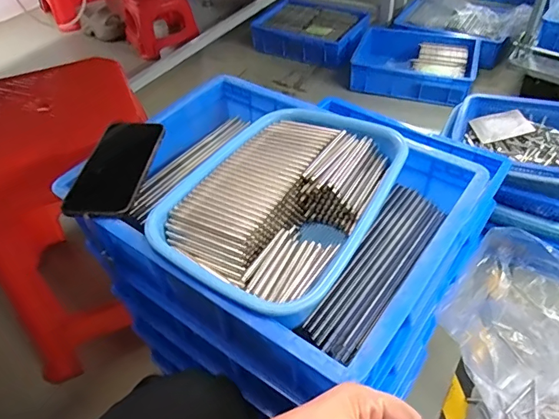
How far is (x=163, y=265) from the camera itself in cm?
42.7

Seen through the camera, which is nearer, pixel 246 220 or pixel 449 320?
pixel 246 220

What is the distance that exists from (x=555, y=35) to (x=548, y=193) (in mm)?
747

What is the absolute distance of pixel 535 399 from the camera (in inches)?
31.12

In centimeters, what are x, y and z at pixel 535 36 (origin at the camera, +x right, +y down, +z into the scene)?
(78.0, -52.8, 135.5)

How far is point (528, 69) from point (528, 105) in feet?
1.497

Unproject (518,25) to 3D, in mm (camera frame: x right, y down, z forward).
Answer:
(863, -664, 1605)

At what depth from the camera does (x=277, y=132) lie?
58.1 cm

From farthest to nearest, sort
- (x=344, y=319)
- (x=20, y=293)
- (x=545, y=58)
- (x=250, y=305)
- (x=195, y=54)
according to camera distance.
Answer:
1. (x=195, y=54)
2. (x=545, y=58)
3. (x=20, y=293)
4. (x=344, y=319)
5. (x=250, y=305)

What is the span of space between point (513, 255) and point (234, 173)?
0.769m

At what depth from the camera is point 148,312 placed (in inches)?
24.44

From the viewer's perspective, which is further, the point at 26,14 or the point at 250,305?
the point at 26,14

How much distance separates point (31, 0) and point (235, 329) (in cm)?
226.1

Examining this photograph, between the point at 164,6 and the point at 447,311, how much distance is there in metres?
1.629

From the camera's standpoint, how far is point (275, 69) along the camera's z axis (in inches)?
68.31

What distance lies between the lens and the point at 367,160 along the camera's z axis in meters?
0.537

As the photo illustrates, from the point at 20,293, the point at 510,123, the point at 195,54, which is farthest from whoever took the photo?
the point at 195,54

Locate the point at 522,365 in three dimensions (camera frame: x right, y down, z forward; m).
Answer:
(0.457, 0.293, 0.838)

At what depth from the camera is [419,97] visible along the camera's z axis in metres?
1.502

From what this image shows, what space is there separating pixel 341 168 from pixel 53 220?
0.789 metres

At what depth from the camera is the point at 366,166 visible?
1.748 ft

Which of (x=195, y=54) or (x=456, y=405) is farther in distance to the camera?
(x=195, y=54)

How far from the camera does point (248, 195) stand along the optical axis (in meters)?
0.497
